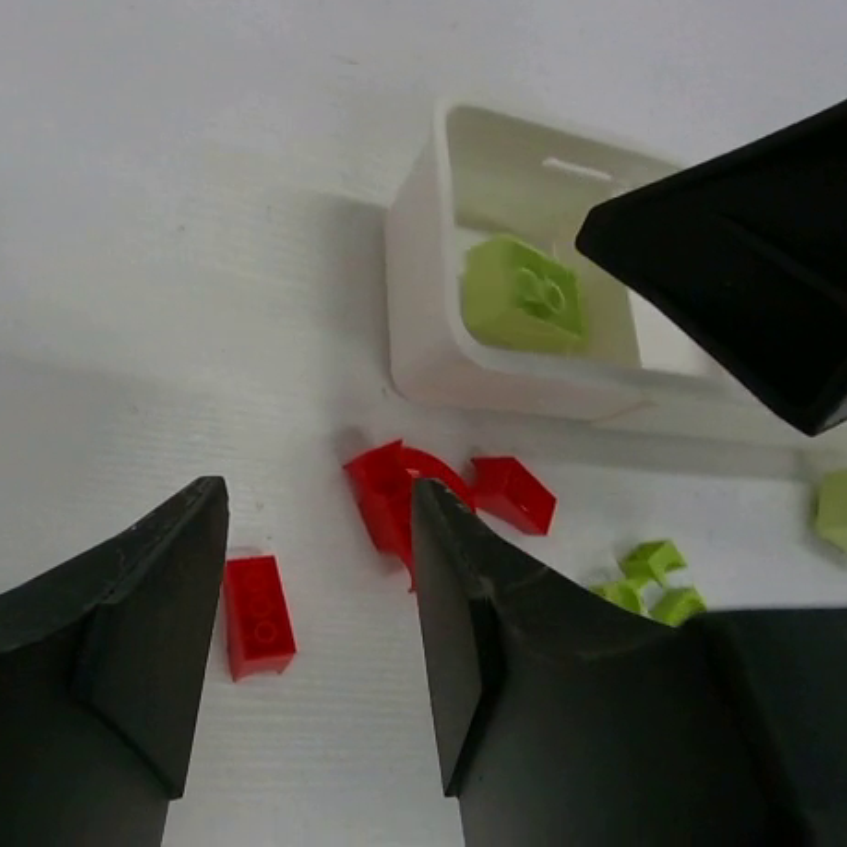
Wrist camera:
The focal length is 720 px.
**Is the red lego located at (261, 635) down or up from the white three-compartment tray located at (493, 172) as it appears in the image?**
down

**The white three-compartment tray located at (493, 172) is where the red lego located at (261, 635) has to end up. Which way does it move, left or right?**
right

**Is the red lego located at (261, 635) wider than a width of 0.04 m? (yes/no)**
no

